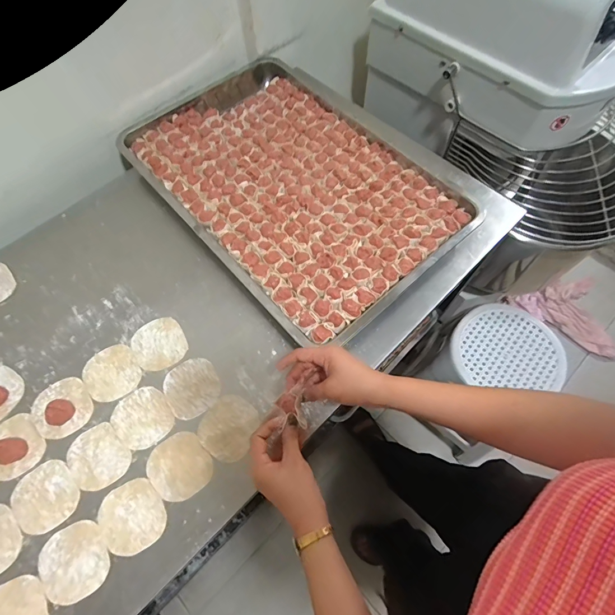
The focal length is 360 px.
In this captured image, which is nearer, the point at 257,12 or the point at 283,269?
the point at 283,269

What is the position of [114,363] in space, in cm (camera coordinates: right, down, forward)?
(-29.2, 8.4, 54.4)

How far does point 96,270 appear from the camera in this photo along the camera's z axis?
615mm

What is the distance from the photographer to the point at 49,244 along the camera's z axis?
63.6cm

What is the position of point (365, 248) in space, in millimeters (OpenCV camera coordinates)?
(94, -95, 586)

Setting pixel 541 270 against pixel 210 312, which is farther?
pixel 541 270

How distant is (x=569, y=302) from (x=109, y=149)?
1649mm

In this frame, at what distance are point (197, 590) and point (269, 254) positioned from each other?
42.05 inches

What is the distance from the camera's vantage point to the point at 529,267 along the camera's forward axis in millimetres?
1400

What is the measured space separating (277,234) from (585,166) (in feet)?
2.31

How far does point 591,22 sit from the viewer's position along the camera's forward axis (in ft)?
2.04

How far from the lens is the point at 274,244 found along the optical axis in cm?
59.1

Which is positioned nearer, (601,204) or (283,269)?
(283,269)

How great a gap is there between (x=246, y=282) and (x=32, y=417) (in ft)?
1.17

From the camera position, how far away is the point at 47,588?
16.80 inches

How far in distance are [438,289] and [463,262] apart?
0.07 meters

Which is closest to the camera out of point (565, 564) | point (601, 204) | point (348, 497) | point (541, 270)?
point (565, 564)

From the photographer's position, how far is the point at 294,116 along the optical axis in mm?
724

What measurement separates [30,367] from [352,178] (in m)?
0.60

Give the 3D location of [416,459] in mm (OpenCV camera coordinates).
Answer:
(319, 445, 1053)

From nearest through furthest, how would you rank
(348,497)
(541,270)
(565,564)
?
1. (565,564)
2. (348,497)
3. (541,270)

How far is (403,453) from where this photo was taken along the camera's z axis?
106.7 centimetres

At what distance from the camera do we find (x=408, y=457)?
1.06 meters
